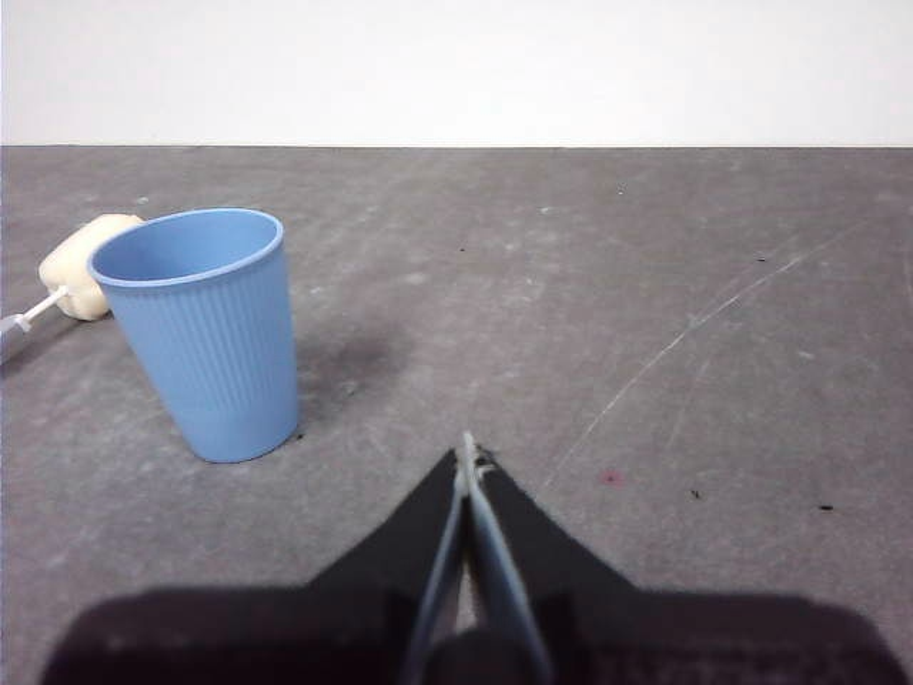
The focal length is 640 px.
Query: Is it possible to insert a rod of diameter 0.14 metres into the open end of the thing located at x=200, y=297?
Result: No.
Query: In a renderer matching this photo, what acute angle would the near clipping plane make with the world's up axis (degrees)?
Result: 33°.
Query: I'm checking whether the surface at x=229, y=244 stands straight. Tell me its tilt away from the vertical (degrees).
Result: 2°.
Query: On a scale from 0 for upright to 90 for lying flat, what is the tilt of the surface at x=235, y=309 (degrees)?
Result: 3°.
